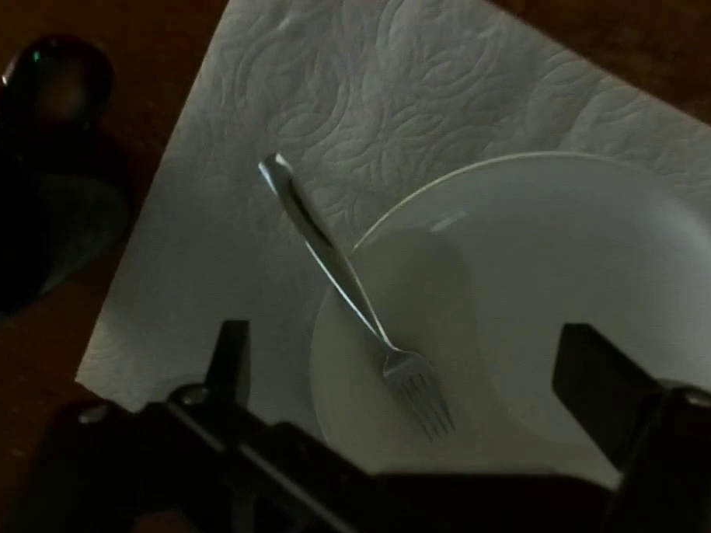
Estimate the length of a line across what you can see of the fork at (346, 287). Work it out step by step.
Actual size ≈ 18.3 cm
Endpoints: (259, 163), (447, 430)
Apparent size = √((447 - 259)² + (430 - 163)²) = 327 px
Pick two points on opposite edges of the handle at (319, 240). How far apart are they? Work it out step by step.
Actual size ≈ 12.0 cm
Endpoints: (268, 157), (385, 347)
Apparent size = √((385 - 268)² + (347 - 157)²) = 223 px
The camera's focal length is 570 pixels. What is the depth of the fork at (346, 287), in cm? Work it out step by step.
Distance from the camera = focal length · actual size / apparent size = 570 · 18.3 / 327 = 31.9 cm
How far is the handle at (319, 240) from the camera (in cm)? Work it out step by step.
Distance from the camera = focal length · actual size / apparent size = 570 · 12.0 / 223 = 30.7 cm
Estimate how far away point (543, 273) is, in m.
0.30
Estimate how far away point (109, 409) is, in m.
0.11
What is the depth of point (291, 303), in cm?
32.0
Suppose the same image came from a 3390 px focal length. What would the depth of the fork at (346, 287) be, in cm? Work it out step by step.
Distance from the camera = focal length · actual size / apparent size = 3390 · 18.3 / 327 = 189.7 cm
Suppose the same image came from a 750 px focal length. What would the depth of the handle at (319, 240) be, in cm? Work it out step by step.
Distance from the camera = focal length · actual size / apparent size = 750 · 12.0 / 223 = 40.4 cm
